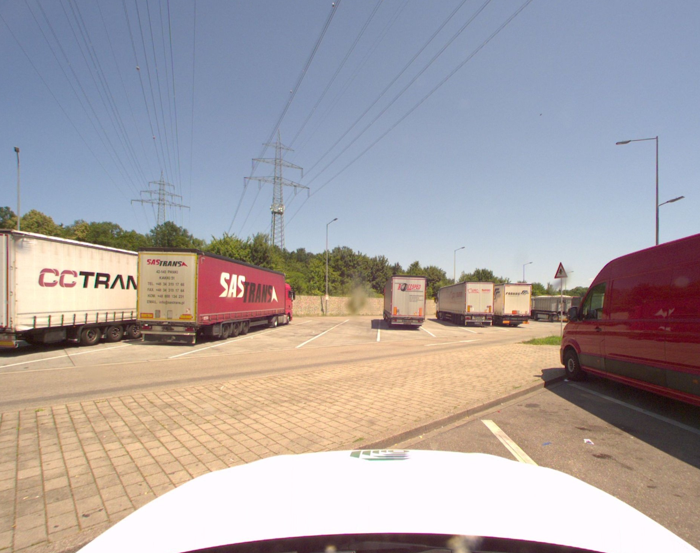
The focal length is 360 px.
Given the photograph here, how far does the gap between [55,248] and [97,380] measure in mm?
7854

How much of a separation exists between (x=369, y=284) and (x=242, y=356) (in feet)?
155

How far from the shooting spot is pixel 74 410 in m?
5.22

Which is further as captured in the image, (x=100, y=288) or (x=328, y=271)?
(x=328, y=271)

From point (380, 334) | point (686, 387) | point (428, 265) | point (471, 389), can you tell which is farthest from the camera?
point (428, 265)

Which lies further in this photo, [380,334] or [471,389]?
[380,334]

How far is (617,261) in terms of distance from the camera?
20.4ft

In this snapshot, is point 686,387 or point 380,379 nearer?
point 686,387

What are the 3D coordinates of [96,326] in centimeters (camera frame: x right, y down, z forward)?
(-1036, 209, 1560)

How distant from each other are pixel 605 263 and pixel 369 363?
5633 mm

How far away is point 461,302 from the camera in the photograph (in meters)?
32.6

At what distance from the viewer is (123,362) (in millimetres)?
11678

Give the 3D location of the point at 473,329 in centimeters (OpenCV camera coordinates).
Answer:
(989, 418, 2793)

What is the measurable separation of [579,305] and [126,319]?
17992 millimetres

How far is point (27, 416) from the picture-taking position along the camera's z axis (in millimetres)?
4980

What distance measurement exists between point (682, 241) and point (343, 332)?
64.5 ft

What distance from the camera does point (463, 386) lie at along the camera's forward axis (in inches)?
259

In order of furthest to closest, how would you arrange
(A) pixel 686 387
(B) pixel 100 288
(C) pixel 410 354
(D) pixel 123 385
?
(B) pixel 100 288, (C) pixel 410 354, (D) pixel 123 385, (A) pixel 686 387

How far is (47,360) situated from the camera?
39.2 ft

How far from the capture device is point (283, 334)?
22.0m

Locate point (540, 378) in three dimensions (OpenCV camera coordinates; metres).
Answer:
(4.06, 2.14, 7.30)

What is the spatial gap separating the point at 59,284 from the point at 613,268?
669 inches

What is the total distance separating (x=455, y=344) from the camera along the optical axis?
15.9 meters
